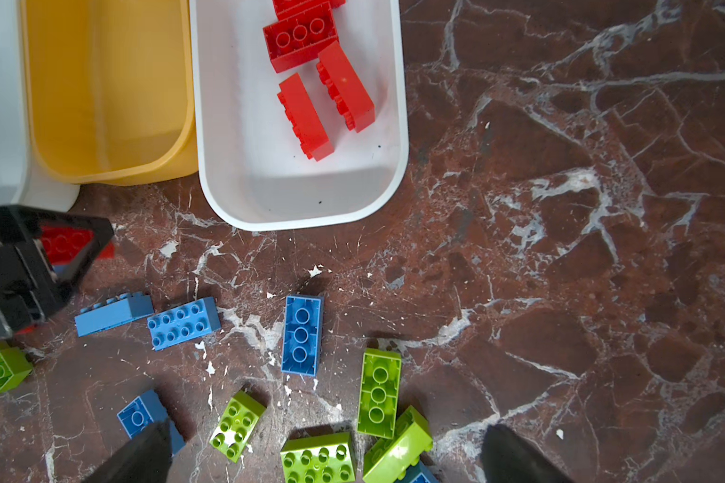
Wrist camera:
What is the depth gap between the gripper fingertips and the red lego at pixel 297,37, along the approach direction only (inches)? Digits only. 11
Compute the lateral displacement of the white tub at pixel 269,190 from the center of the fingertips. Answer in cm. left: 5
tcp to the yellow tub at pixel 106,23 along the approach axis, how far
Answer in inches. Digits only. 14
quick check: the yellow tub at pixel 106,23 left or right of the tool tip left
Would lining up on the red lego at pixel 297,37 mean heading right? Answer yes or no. no
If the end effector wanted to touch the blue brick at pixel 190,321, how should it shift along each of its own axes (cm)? left: 12, down: 10 and forward: 19
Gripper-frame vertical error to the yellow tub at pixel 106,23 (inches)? up: 6
